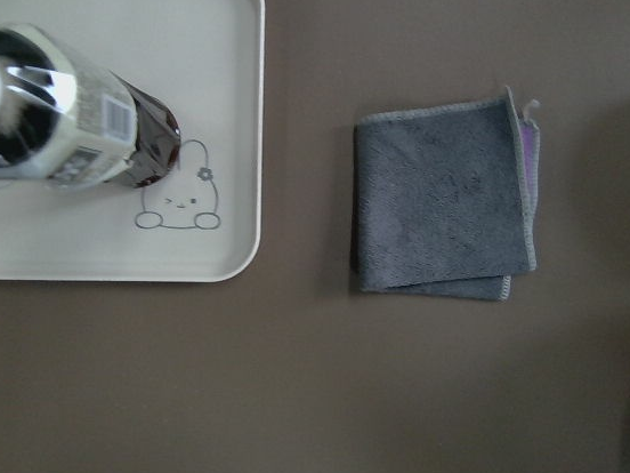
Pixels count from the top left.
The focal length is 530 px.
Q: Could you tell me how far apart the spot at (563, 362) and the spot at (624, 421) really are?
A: Roughly 7 centimetres in a straight line.
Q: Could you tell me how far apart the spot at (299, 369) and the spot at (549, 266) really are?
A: Roughly 20 centimetres in a straight line.
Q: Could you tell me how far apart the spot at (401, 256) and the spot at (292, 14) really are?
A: Roughly 19 centimetres in a straight line.
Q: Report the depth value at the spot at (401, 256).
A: Around 37 centimetres.
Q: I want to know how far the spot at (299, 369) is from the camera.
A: The spot at (299, 369) sits about 39 centimetres away.
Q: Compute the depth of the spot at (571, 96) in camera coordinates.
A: I'd say 38 centimetres.
